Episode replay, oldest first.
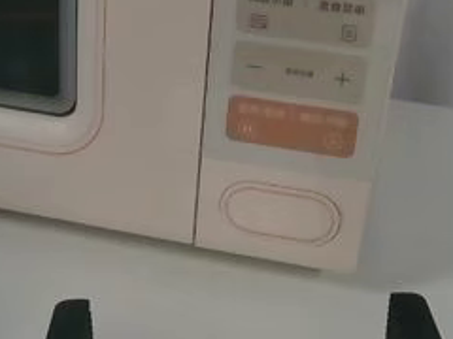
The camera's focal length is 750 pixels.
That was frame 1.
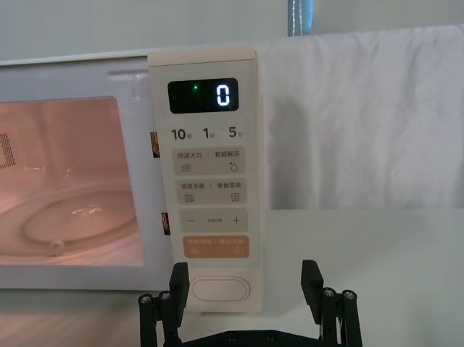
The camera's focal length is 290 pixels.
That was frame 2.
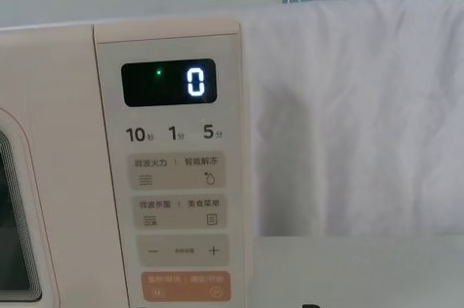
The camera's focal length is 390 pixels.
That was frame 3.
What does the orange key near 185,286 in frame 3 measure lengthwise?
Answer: about 2.3 in
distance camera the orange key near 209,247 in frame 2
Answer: about 10.0 in
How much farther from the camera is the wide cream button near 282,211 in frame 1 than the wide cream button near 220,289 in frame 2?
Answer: 3.4 in
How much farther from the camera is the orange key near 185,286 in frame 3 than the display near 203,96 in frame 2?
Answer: 1.6 in
